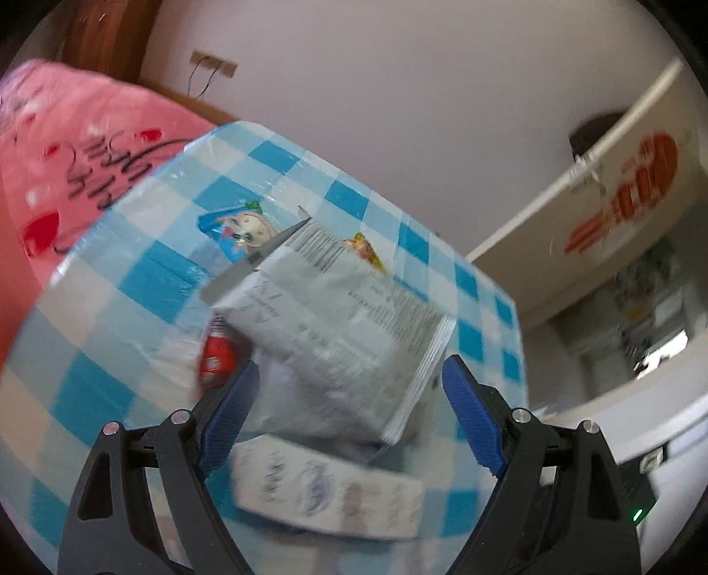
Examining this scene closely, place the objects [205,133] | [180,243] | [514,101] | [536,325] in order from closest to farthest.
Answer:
1. [180,243]
2. [205,133]
3. [514,101]
4. [536,325]

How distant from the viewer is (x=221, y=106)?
1.167 m

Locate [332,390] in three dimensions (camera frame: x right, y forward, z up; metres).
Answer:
(-0.010, 0.142, -0.056)

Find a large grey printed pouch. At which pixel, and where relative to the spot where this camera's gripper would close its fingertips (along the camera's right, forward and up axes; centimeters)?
(336, 336), offset (-0.7, 1.8, 0.8)

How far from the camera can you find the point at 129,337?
13.9cm

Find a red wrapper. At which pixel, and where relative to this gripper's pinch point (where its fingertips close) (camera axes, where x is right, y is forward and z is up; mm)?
[217,358], offset (-77, 12, -6)

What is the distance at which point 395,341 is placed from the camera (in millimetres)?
160

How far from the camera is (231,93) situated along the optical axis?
1.102m

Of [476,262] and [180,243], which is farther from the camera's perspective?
[476,262]

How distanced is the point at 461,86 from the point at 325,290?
1.265 m

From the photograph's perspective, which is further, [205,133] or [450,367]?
[205,133]

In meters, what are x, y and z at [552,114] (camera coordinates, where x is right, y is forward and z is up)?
(0.948, 0.800, 0.819)

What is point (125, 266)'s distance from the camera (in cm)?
15.7

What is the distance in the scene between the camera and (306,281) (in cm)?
15.2

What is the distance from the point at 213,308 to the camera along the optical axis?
139 millimetres

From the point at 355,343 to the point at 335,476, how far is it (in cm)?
8.9

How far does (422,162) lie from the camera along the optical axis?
3.997 feet

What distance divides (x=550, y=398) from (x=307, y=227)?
231.8 centimetres

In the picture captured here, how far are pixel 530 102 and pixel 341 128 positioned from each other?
0.946m
